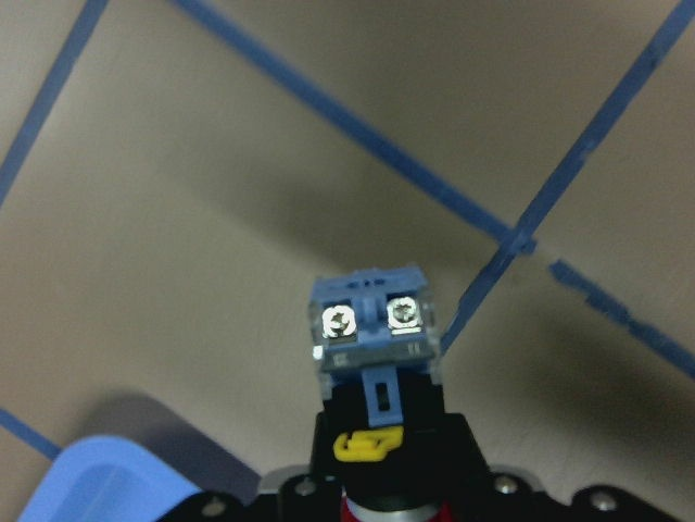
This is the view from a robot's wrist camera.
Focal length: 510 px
depth of the surface at (307, 362): 260 millimetres.
depth of the surface at (60, 170): 247 millimetres.
depth of the surface at (182, 488): 265 millimetres.
depth of the surface at (465, 502): 110 millimetres.
depth of the surface at (436, 367): 139 millimetres.
depth of the surface at (523, 476): 114 millimetres.
the surface at (406, 434) distance to camera: 134 millimetres.
real distance the surface at (523, 476) to the surface at (436, 367): 36 millimetres.
